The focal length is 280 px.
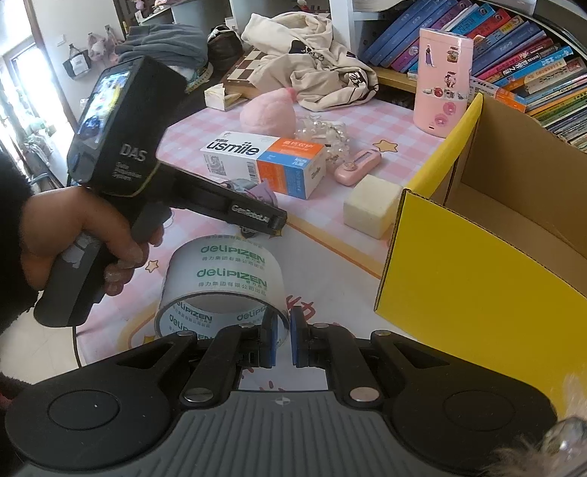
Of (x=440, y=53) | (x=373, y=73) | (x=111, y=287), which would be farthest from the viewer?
(x=373, y=73)

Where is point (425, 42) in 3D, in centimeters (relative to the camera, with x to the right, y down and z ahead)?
(18.6, -27.4, 29.1)

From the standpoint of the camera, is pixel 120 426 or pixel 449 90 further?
pixel 449 90

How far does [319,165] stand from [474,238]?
0.22 meters

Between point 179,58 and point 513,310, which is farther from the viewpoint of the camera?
point 179,58

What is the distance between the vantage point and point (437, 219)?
0.375ft

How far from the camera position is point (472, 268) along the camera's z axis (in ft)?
0.37

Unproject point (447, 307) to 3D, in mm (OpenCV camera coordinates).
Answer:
(89, 39, 142)

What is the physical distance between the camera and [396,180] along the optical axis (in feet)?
1.02

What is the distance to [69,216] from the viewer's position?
0.13 m

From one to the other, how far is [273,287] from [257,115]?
0.887 ft

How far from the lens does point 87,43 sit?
139.7 cm

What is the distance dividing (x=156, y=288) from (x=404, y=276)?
21.4 centimetres

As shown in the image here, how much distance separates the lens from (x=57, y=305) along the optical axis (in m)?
0.14

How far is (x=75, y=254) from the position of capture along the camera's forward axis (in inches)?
5.49

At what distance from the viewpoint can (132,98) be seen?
4.42 inches

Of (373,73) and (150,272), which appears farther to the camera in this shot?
(373,73)

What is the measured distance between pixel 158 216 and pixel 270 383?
14.2cm

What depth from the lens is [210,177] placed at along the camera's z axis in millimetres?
353

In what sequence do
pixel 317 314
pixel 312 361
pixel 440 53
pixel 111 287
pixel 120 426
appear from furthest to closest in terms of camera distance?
pixel 440 53 → pixel 317 314 → pixel 111 287 → pixel 312 361 → pixel 120 426

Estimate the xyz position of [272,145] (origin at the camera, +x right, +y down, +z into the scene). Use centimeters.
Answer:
(-2.3, -10.6, 30.9)

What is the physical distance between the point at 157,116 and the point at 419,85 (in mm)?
382

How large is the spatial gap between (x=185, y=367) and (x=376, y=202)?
0.711 ft
